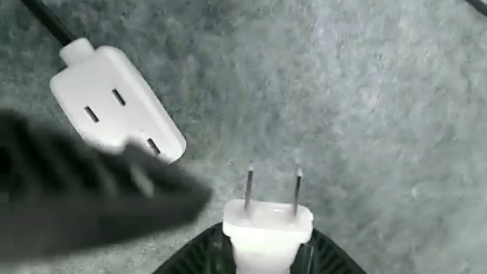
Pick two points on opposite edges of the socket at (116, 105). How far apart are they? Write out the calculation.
Physical span ≈ 3.2 cm
Edges: (78, 133), (147, 84)
Span in the image = √((147 − 78)² + (133 − 84)²) = 85 px
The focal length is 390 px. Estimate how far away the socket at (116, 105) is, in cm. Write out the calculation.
Distance = focal length × physical span / span in the image = 390 × 3.2 / 85 = 14.7 cm
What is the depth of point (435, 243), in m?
0.212
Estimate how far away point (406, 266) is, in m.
0.213
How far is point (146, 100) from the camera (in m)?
0.151
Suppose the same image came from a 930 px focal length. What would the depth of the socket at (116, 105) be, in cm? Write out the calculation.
Distance = focal length × physical span / span in the image = 930 × 3.2 / 85 = 35.0 cm
